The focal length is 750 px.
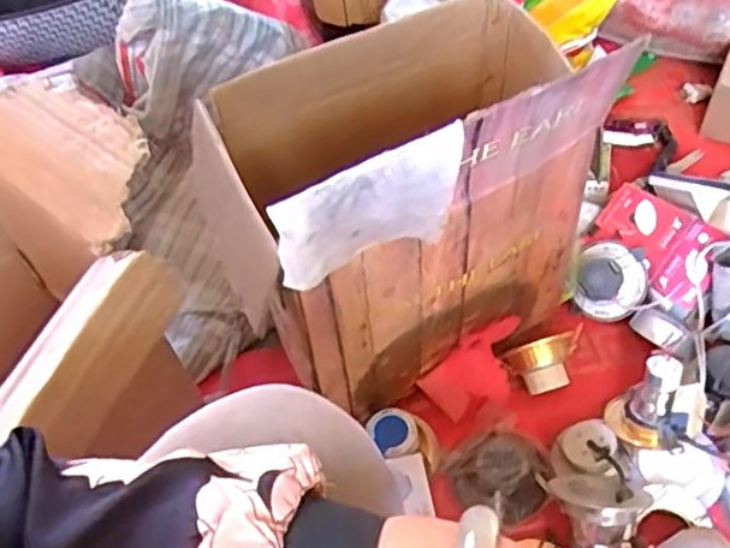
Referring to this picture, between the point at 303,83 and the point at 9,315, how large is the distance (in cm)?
39.2

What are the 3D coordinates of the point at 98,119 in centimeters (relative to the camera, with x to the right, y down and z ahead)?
(-19.5, -11.3, 55.6)

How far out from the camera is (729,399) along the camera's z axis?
81.6 cm

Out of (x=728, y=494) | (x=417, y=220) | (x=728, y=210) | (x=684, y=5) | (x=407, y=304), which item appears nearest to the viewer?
(x=417, y=220)

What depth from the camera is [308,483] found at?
11.36 inches

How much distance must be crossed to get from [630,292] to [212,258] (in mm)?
532

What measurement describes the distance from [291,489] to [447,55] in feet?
2.046

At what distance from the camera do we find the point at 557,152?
24.65 inches

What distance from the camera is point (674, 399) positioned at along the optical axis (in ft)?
2.576

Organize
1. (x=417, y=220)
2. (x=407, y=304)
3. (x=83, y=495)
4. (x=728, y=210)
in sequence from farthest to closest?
(x=728, y=210) → (x=407, y=304) → (x=417, y=220) → (x=83, y=495)

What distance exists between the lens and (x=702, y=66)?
3.852 ft

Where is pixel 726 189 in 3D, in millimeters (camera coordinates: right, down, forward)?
(453, -106, 924)

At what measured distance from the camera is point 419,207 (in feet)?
1.756

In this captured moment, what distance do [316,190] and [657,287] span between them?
22.83 inches

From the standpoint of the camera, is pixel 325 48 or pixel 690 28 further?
pixel 690 28

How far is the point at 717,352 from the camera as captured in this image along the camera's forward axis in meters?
0.819

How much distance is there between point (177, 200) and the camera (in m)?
1.034

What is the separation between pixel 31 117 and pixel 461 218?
343mm

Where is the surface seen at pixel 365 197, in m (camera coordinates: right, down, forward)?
(0.000, -0.051, 0.502)

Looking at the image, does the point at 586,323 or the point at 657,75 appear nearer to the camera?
the point at 586,323

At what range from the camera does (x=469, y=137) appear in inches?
20.77

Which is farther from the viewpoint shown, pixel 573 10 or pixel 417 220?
pixel 573 10

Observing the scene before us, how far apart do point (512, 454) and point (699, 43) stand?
740 mm
